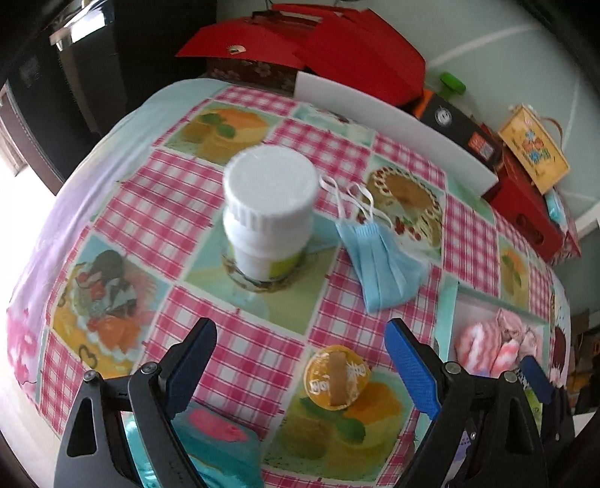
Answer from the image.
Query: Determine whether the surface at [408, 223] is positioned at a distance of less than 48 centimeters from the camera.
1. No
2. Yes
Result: 2
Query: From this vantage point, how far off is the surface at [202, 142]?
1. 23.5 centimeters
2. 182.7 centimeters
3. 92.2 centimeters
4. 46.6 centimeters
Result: 1
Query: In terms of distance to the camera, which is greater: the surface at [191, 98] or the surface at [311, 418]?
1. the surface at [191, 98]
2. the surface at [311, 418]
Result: 1
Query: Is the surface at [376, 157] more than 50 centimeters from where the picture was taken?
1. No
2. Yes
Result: 1
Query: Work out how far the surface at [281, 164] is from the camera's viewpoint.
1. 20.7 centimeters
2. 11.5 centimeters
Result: 2
